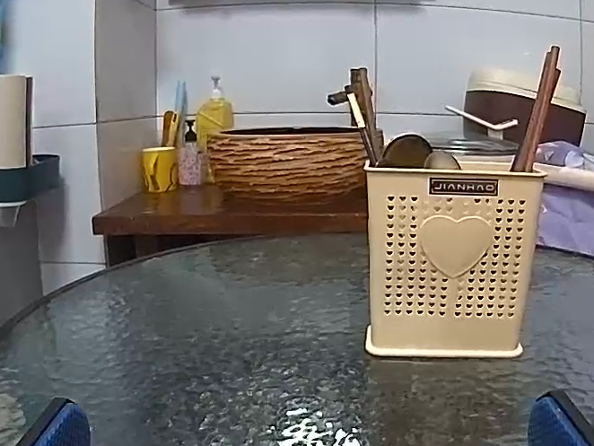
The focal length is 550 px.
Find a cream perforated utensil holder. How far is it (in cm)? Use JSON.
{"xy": [453, 238], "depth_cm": 41.6}
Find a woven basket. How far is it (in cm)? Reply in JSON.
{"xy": [278, 161], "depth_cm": 104.2}
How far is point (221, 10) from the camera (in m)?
1.379
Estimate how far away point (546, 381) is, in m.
0.396
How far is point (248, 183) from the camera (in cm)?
107.8
